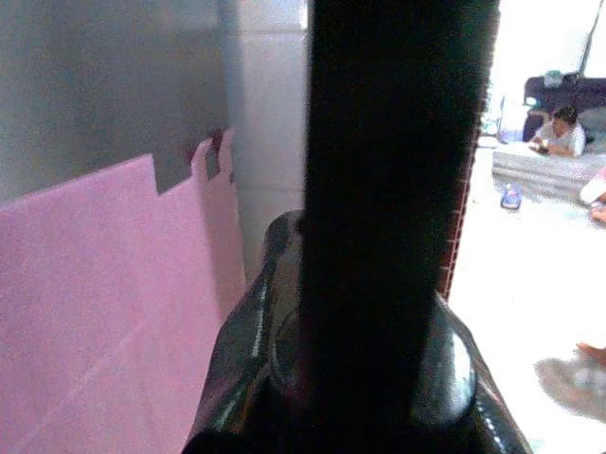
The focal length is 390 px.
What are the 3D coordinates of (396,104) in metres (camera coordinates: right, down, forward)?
(0.012, -0.015, 0.050)

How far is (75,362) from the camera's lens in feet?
0.812

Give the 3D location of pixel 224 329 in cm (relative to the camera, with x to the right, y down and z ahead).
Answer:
(-1.4, 1.8, 6.7)

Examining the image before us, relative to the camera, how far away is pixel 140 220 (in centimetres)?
31.7

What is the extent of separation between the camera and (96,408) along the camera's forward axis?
26.4cm

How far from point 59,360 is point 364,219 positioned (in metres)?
0.255

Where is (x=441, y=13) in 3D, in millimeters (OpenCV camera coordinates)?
(17, -27, 49)

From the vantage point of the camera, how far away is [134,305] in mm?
308

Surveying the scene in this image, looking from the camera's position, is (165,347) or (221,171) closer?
(165,347)

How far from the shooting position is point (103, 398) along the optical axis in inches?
10.68

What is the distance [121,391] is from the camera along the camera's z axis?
0.291 m

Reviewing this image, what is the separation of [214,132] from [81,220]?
24.7 centimetres

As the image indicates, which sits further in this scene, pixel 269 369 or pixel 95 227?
pixel 95 227

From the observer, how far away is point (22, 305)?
0.211m

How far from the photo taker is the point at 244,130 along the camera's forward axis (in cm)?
59.9

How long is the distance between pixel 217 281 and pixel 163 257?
0.130m

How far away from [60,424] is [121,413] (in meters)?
0.060

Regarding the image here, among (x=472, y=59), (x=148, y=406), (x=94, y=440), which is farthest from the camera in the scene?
(x=148, y=406)

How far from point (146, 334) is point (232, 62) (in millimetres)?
399

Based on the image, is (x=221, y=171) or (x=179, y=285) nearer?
(x=179, y=285)

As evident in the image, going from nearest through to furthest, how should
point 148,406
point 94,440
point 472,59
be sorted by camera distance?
point 472,59 → point 94,440 → point 148,406

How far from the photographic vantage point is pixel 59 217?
234mm

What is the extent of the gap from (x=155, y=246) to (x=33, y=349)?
0.440 feet
